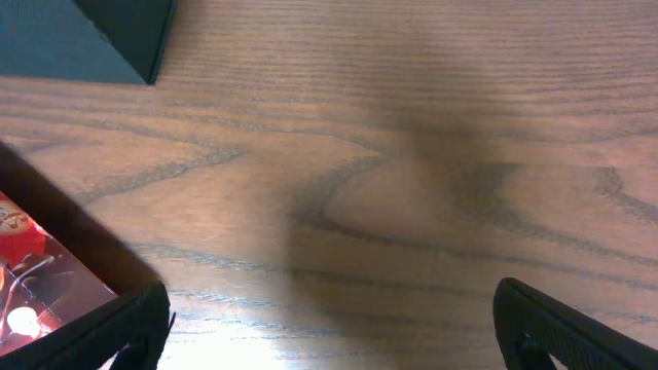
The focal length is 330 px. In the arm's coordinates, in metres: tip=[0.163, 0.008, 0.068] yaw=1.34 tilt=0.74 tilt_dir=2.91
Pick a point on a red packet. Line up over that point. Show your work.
Red packet: at (51, 291)
Spot straight below the gripper: (325, 300)
Gap right in the picture ≈ -0.114 m
Gap up in the picture ≈ 0.003 m
Picture right, in the arm's axes = (cos(yaw), sin(yaw)) = (cos(1.34), sin(1.34)) = (0.229, 0.973)
Picture up, in the arm's axes = (-sin(yaw), cos(yaw)) = (-0.973, 0.229)
Move = gap right * picture right + gap up * picture up = -0.114 * (0.229, 0.973) + 0.003 * (-0.973, 0.229) = (-0.029, -0.110) m
Goal = tip + move = (0.163, 0.008) + (-0.029, -0.110) = (0.134, -0.102) m
Length of the move = sqrt((-0.029)^2 + (-0.110)^2) = 0.114 m
Already lined up (within 0.02 m)? 0.114 >= 0.02, so no
